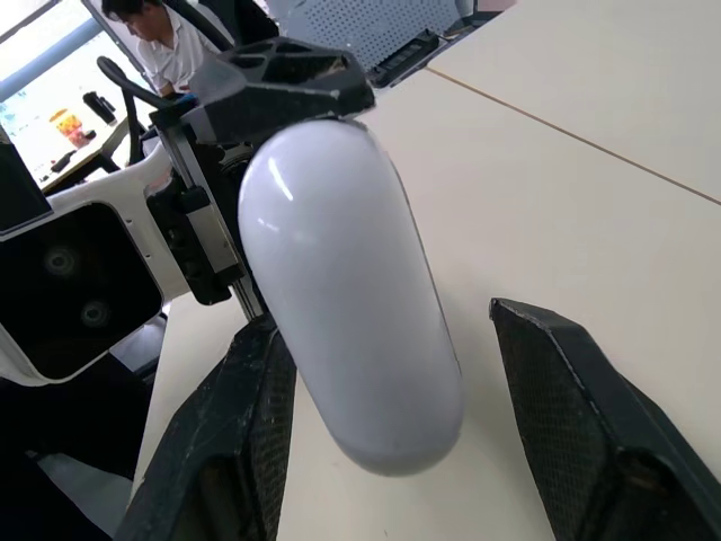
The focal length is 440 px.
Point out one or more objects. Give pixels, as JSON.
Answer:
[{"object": "person", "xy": [159, 40]}]

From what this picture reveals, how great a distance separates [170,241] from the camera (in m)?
0.127

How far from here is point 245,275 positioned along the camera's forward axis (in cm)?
14.2

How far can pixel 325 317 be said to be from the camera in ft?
0.208

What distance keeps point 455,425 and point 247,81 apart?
0.066m

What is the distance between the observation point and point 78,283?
0.131m

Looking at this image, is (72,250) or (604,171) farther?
(604,171)

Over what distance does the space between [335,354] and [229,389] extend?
0.054 feet

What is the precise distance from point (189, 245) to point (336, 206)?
0.269ft

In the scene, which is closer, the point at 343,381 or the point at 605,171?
the point at 343,381

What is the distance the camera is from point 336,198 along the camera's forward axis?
0.200ft

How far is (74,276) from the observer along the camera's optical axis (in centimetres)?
13.1

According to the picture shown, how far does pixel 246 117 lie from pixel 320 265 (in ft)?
0.111

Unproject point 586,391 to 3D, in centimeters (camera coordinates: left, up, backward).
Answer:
(-3.2, -1.7, -6.2)

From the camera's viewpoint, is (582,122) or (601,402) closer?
(601,402)

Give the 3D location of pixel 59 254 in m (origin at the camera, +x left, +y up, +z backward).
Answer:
(0.089, 0.006, -0.128)

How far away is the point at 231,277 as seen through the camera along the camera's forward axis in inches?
5.37

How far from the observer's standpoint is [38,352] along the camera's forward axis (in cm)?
12.5
